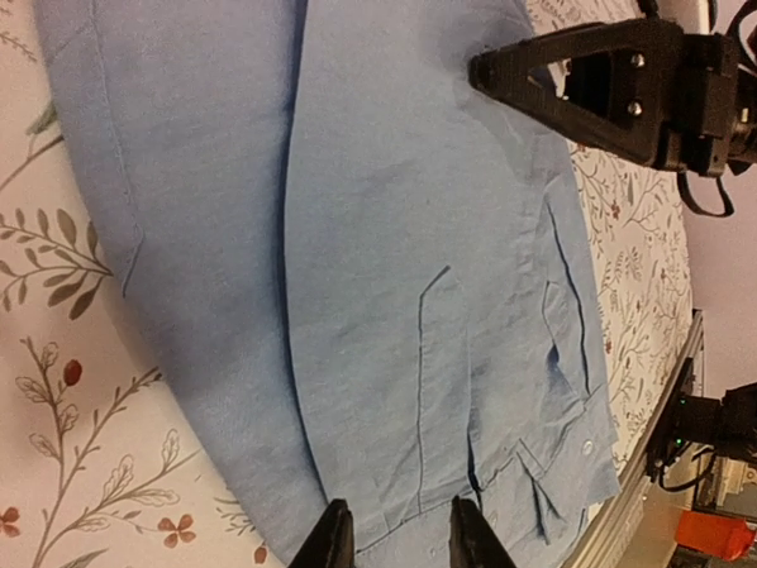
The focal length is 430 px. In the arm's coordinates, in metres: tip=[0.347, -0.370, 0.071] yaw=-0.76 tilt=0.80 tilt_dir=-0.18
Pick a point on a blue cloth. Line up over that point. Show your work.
Blue cloth: pixel (356, 271)
Where the gripper would land: (286, 442)
Offset right in the image ~ 0.026 m
Offset up in the image ~ 0.059 m
Image right, in the arm's axes = (cos(yaw), sin(yaw)) = (cos(-0.76), sin(-0.76)) = (0.725, -0.689)
Image up, in the arm's axes = (-sin(yaw), cos(yaw)) = (0.689, 0.725)
Move = offset right * image right + offset up * image up = 0.026 * (0.725, -0.689) + 0.059 * (0.689, 0.725) = (0.060, 0.025) m
New position = tip + move = (0.347, -0.370) + (0.060, 0.025) = (0.407, -0.345) m
Distance to move = sqrt(0.060**2 + 0.025**2) = 0.065 m
Lined up before moving (within 0.02 m)? 0.065 >= 0.02, so no
